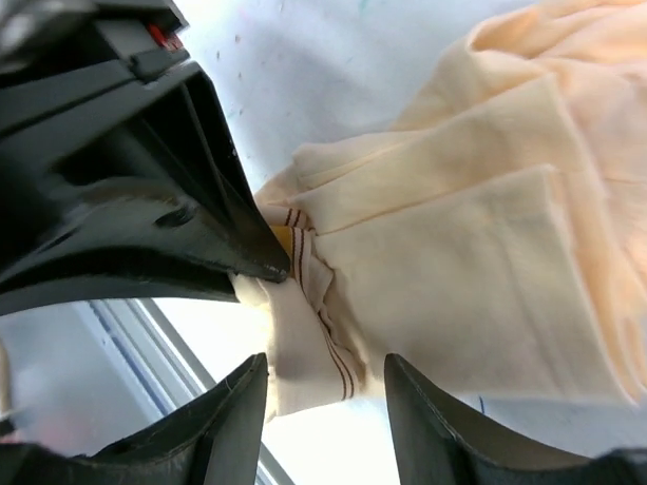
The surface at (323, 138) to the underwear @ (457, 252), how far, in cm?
The distance is about 7.1 cm.
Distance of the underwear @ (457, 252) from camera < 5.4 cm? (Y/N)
N
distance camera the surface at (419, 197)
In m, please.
Approximately 0.139 m.
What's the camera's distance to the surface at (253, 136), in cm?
19.0 cm or so.
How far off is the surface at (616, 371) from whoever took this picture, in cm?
The depth is 11.4 cm.
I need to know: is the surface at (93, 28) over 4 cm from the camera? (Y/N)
Y
